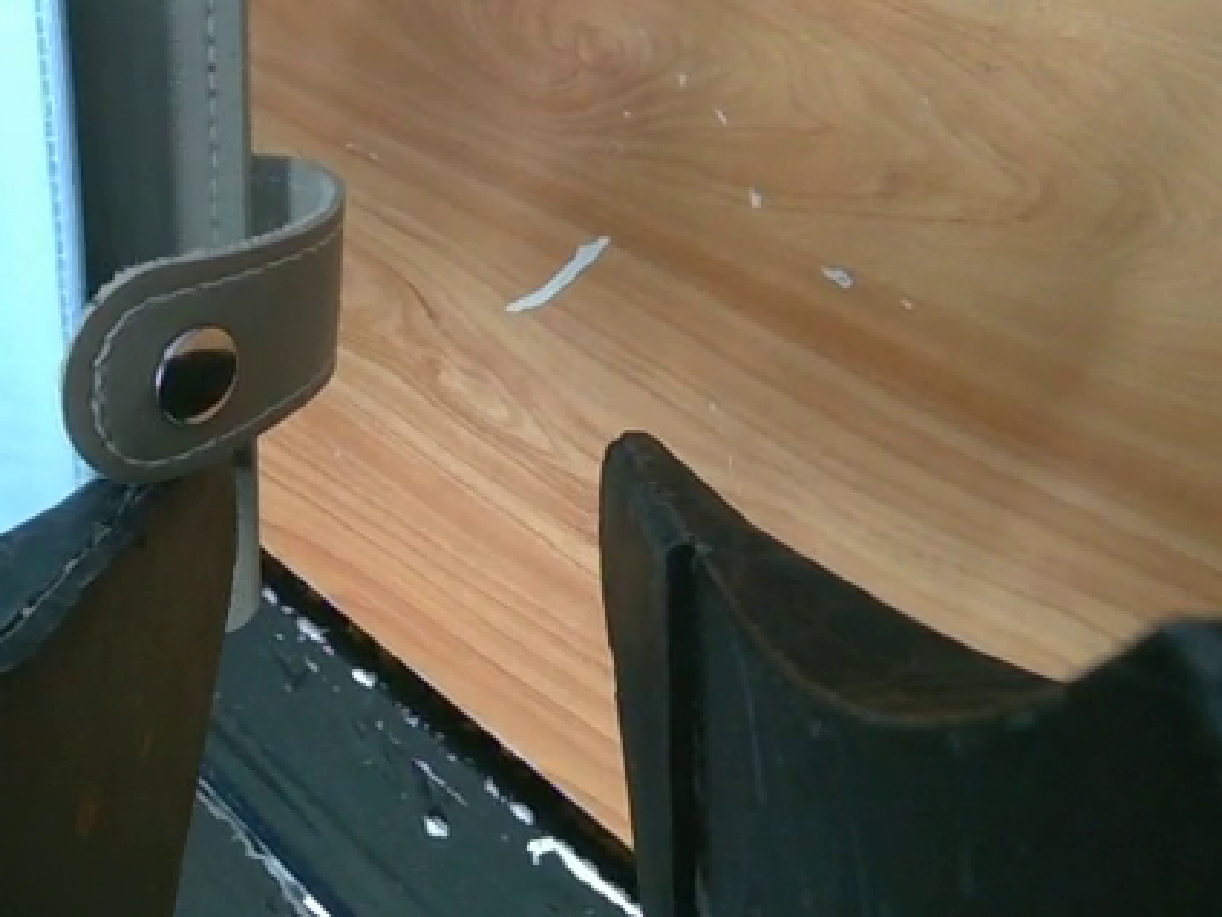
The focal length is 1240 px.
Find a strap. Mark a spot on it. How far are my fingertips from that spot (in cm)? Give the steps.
Where the fingertips would meet: at (413, 443), depth ≈ 14.9 cm
Strap: at (208, 335), depth ≈ 11.9 cm
Forward = object depth − fingertip depth = 11.9 − 14.9 = -3.0 cm
Right of the fingertips ≈ -1.9 cm
Down from the fingertips ≈ -1.4 cm
Straight-line distance = √(forward² + right² + down²) = √((-3.0)² + (-1.9)² + (-1.4)²) = 3.8 cm
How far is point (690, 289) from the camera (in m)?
0.282
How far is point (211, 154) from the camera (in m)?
0.128
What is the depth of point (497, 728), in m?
0.306
